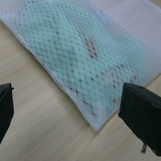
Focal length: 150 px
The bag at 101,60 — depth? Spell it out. seven inches
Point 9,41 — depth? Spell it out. seven inches
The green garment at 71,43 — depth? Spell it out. seven inches
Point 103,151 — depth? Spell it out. six inches
